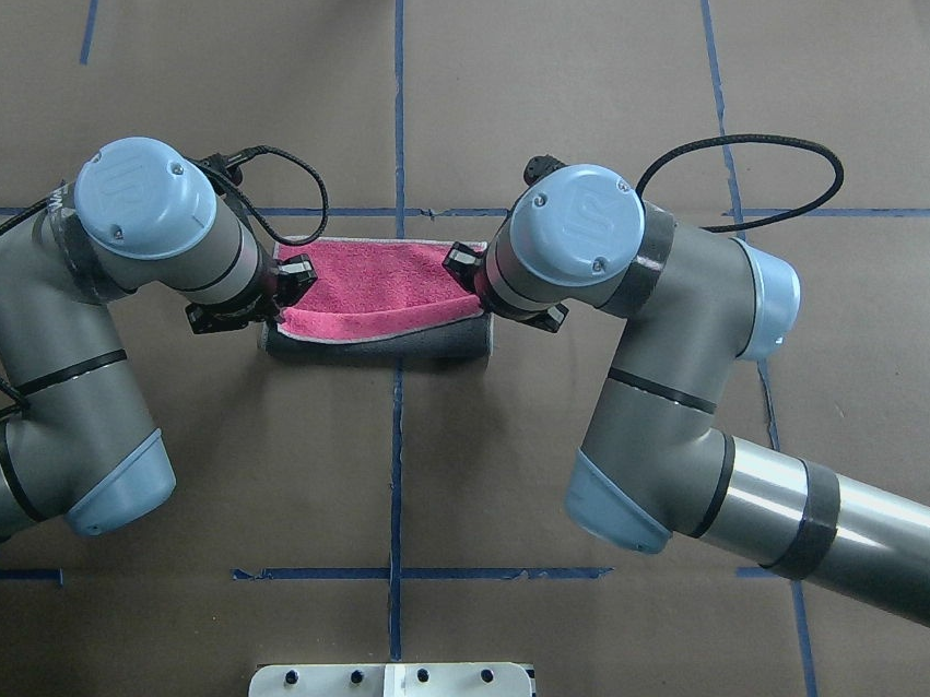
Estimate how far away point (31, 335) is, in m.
0.49
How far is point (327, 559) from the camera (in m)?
0.76
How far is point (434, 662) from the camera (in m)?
0.72
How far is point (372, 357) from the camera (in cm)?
83.1
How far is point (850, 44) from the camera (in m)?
0.98
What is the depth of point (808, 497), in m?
0.48
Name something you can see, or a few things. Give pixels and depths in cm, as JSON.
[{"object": "white pedestal column", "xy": [266, 680], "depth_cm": 70.9}]
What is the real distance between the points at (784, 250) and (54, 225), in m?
0.77
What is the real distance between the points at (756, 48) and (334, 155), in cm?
55.9
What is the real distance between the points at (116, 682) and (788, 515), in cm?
60.8
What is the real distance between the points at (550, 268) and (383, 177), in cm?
46.1
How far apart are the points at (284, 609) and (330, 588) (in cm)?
4.8
